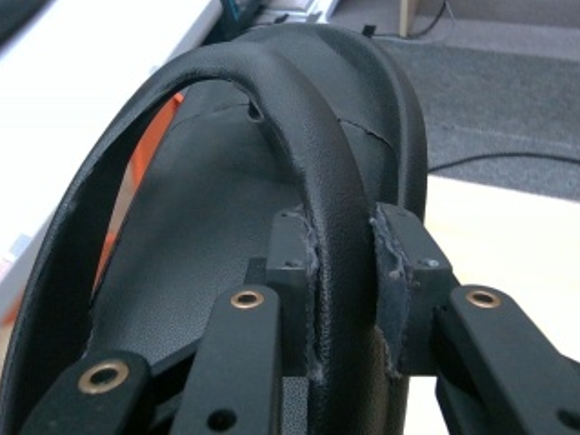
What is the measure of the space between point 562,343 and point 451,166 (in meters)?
0.931

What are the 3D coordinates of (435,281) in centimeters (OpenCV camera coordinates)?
(2.7, 1.2, 7.1)

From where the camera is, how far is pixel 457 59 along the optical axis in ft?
4.391

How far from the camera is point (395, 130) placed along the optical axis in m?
0.159

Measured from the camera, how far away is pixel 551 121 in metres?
1.128

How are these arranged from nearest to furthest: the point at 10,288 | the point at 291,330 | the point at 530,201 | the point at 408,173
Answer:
the point at 291,330 → the point at 408,173 → the point at 10,288 → the point at 530,201

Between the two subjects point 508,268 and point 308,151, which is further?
point 508,268

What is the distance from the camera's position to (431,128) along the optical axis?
3.940ft

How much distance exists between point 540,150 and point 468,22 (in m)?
0.641

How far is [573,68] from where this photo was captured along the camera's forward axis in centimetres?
121.8

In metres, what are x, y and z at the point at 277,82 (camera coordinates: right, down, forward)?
(-0.004, -0.039, 0.113)

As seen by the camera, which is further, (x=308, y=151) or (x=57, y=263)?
(x=57, y=263)

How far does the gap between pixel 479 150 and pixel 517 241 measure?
0.931m

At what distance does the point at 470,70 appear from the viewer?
130.2 cm

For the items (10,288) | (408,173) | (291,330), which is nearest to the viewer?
(291,330)

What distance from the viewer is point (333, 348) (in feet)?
0.266

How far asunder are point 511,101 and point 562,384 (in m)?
1.377

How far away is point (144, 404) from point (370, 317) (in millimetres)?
48

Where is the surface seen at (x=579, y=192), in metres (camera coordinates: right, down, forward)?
(0.758, -0.067, 0.992)

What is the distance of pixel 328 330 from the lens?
81 mm

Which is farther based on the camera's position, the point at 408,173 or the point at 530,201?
the point at 530,201

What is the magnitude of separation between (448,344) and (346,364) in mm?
23

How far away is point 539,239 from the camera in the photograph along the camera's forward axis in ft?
0.976
